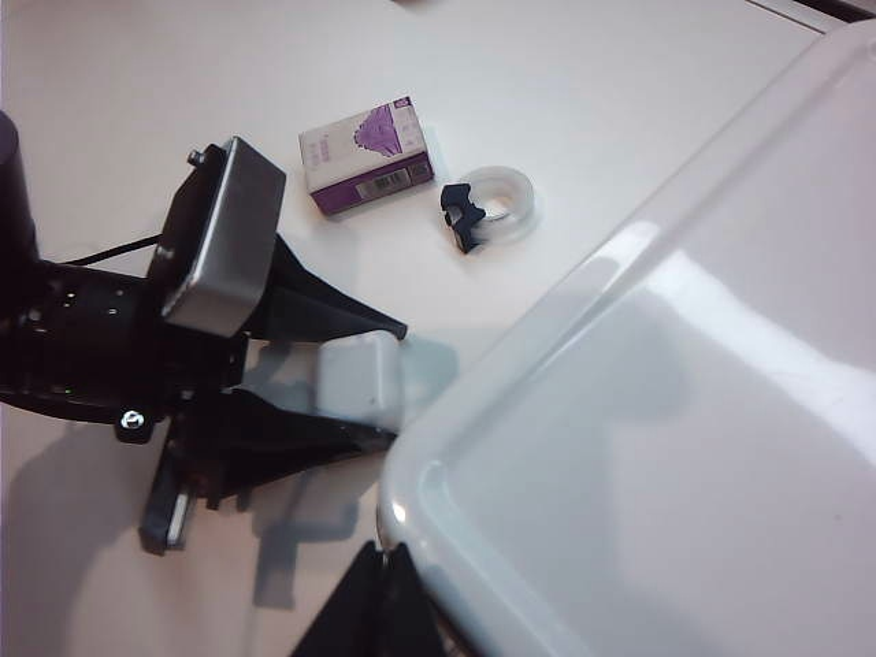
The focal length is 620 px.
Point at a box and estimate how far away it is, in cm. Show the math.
Location: (370, 156)
Opposite edges: (306, 177), (422, 136)
Size in the image = sqrt((422 - 306)^2 + (177 - 136)^2) = 123 px
Physical size ≈ 7.2 cm
Distance from the camera = focal length * physical size / size in the image = 620 * 7.2 / 123 = 36.3 cm
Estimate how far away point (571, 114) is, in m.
0.379
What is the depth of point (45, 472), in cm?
33.3
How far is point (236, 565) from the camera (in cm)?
27.9
